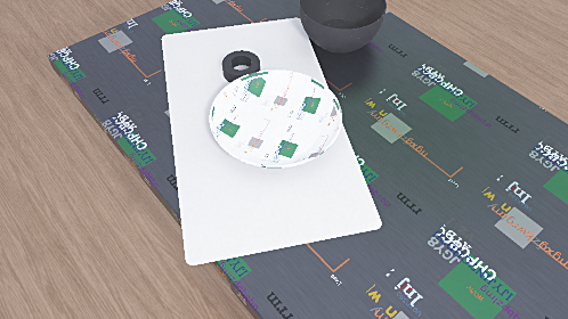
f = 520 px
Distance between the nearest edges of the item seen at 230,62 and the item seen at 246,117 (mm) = 6 mm
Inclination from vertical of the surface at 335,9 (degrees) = 34 deg
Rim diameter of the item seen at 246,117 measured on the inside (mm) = 174 mm
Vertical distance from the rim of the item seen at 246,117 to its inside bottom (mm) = 22 mm
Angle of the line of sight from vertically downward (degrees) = 38 deg
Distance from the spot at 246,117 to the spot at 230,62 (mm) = 105 mm
